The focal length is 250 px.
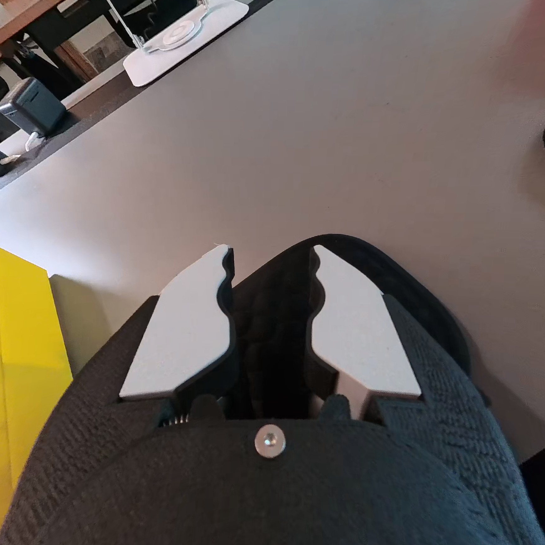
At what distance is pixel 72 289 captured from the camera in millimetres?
250

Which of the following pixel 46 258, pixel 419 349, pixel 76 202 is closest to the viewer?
pixel 419 349

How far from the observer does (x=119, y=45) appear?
292.6 cm

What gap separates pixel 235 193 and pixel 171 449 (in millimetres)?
216

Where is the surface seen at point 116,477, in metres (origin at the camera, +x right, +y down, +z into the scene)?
(-0.028, 0.036, 0.046)

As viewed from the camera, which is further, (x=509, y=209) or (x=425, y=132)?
(x=425, y=132)

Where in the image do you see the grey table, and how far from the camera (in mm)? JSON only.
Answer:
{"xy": [297, 129], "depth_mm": 246}

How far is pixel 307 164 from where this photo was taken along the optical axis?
0.22m

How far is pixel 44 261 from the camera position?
28.4 cm

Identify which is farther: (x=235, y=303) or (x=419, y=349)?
(x=235, y=303)

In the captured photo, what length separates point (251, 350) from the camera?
0.491 feet

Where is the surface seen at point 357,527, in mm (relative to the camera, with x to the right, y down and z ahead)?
(13, 40, 40)

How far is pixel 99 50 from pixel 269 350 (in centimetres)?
454.5

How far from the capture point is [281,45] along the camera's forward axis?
32.3 cm

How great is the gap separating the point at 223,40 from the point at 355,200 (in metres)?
0.39

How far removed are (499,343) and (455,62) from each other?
24.2 centimetres

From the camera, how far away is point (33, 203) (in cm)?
35.3

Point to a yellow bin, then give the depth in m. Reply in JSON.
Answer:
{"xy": [7, 357], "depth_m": 0.165}

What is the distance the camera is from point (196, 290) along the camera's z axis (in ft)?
0.31
